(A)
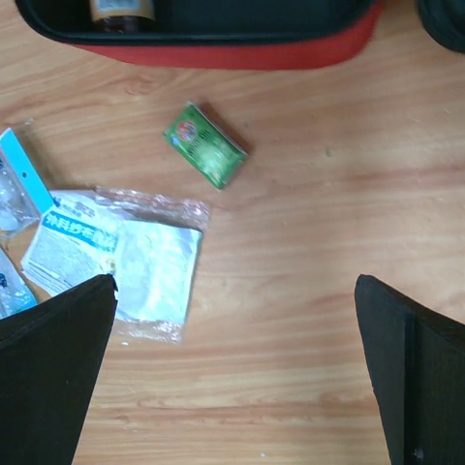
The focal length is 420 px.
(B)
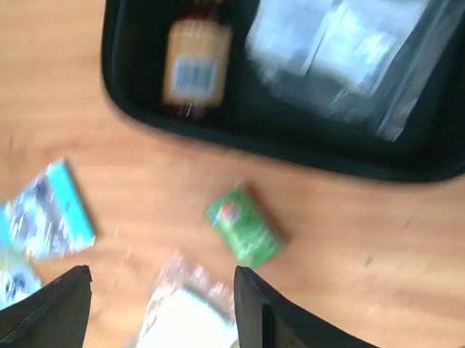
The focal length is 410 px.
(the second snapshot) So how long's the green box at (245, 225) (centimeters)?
5.9 centimeters end to end.
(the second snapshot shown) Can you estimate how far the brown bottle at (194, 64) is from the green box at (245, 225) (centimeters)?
About 12.1 centimeters apart.
